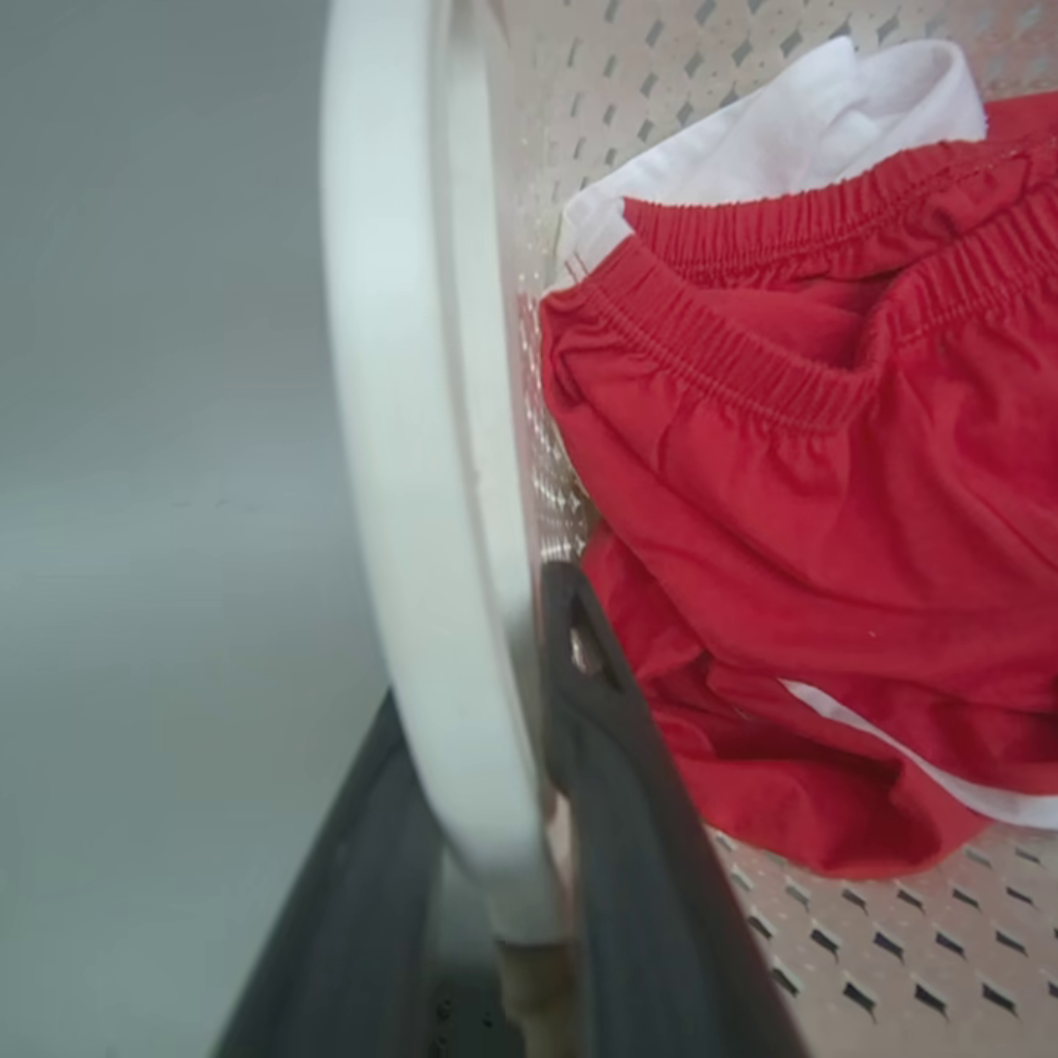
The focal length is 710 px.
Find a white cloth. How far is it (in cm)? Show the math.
Position in the image: (814, 124)
Endpoints: (565, 210), (967, 66)
Size in pixels = √((967 − 565)² + (210 − 66)²) = 427 px
Actual size ≈ 10.4 cm
Distance from the camera = focal length × actual size ÷ size in pixels = 710 × 10.4 ÷ 427 = 17.3 cm
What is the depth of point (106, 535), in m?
0.344
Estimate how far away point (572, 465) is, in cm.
17.9
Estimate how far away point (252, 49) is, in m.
0.328
